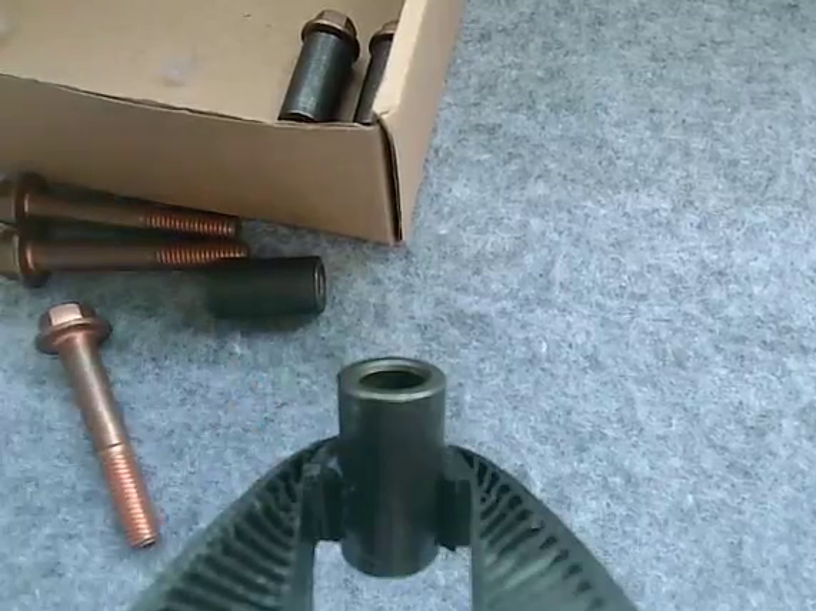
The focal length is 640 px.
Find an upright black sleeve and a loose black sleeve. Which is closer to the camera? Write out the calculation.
Upright black sleeve: at (390, 460), depth ≈ 11.1 cm
Loose black sleeve: at (265, 289), depth ≈ 19.5 cm
Depths: 11.1 < 19.5
Answer: upright black sleeve
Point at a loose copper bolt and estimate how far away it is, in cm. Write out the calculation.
Position in the image: (102, 404)
Edges: (58, 306), (154, 512)
Size in the image = √((154 − 58)² + (512 − 306)²) = 227 px
Actual size ≈ 6.9 cm
Distance = focal length × actual size / size in the image = 640 × 6.9 / 227 = 19.5 cm
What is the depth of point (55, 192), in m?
0.211
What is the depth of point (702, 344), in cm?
20.8
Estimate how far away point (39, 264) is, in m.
0.207
